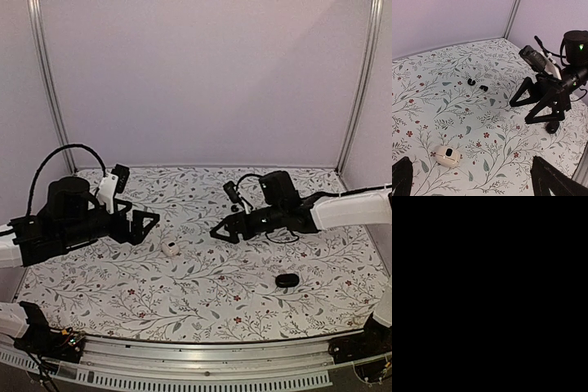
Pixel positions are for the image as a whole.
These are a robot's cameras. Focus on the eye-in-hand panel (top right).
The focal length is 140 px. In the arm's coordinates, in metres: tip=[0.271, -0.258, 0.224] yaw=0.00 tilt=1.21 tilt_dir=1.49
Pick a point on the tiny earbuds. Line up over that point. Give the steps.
Tiny earbuds: at (471, 82)
Spot straight below the gripper: (450, 189)
Error right in the image ≈ 0.044 m
Error up in the image ≈ 0.330 m
Image right, in the arm's axes = (cos(yaw), sin(yaw)) = (cos(0.00), sin(0.00)) = (1.000, 0.000)
Image up, in the arm's axes = (-sin(yaw), cos(yaw)) = (0.000, 1.000)
Move = error right × image right + error up × image up = 0.044 × (1.000, 0.000) + 0.330 × (0.000, 1.000) = (0.044, 0.330) m
Goal = tip + move = (0.271, -0.258) + (0.044, 0.330) = (0.315, 0.072) m
Length of the move = √(0.044² + 0.330²) = 0.333 m
Lined up before the move (within 0.02 m)? 0.333 ≥ 0.02, so no
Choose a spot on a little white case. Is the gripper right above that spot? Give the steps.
Little white case: at (447, 155)
Spot straight below the gripper: (450, 189)
Error right in the image ≈ -0.012 m
Error up in the image ≈ 0.070 m
Image right, in the arm's axes = (cos(yaw), sin(yaw)) = (cos(0.00), sin(0.00)) = (1.000, 0.000)
Image up, in the arm's axes = (-sin(yaw), cos(yaw)) = (0.000, 1.000)
Move = error right × image right + error up × image up = -0.012 × (1.000, 0.000) + 0.070 × (0.000, 1.000) = (-0.012, 0.070) m
Goal = tip + move = (0.271, -0.258) + (-0.012, 0.070) = (0.259, -0.188) m
Length of the move = √((-0.012)² + 0.070²) = 0.071 m
Lined up (within 0.02 m)? 0.071 ≥ 0.02, so no
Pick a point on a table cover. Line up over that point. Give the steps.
Table cover: at (403, 101)
Spot straight below the gripper: (450, 189)
Error right in the image ≈ -0.158 m
Error up in the image ≈ 0.218 m
Image right, in the arm's axes = (cos(yaw), sin(yaw)) = (cos(0.00), sin(0.00)) = (1.000, 0.000)
Image up, in the arm's axes = (-sin(yaw), cos(yaw)) = (0.000, 1.000)
Move = error right × image right + error up × image up = -0.158 × (1.000, 0.000) + 0.218 × (0.000, 1.000) = (-0.158, 0.218) m
Goal = tip + move = (0.271, -0.258) + (-0.158, 0.218) = (0.113, -0.040) m
Length of the move = √((-0.158)² + 0.218²) = 0.269 m
Lined up before the move (within 0.02 m)? 0.269 ≥ 0.02, so no
